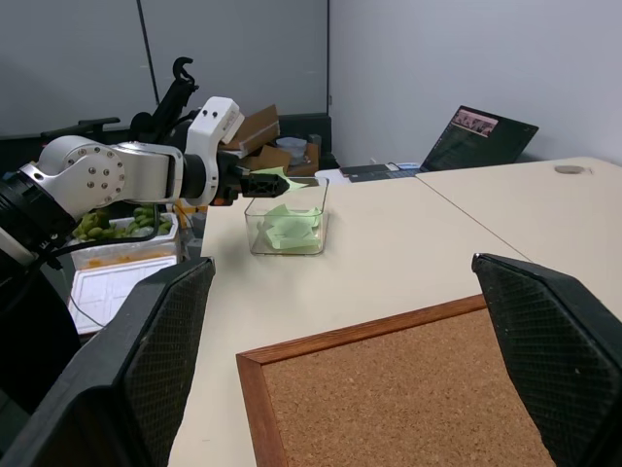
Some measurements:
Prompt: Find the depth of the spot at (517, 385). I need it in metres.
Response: roughly 0.082 metres

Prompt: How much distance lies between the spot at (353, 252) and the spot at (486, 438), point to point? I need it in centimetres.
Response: roughly 27.6 centimetres

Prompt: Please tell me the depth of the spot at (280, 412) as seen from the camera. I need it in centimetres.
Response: roughly 26.1 centimetres

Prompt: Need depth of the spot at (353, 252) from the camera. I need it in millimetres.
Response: roughly 487 millimetres

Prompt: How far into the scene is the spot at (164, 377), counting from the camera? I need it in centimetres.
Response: roughly 6.8 centimetres

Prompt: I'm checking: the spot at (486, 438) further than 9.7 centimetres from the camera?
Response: yes

